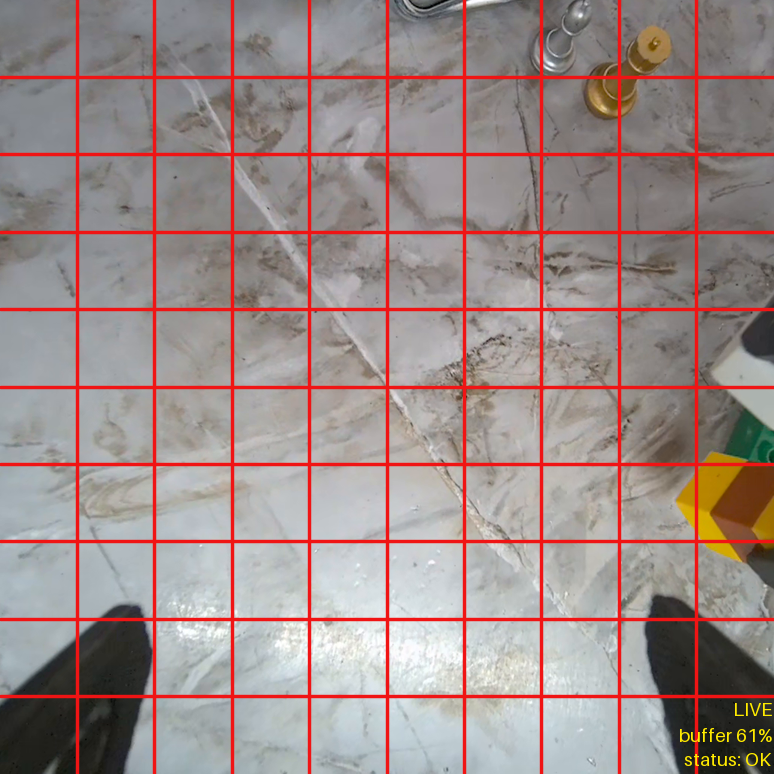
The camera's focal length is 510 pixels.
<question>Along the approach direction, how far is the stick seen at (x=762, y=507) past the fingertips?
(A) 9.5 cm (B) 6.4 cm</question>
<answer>A</answer>
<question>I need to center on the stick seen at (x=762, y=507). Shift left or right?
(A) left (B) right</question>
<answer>B</answer>
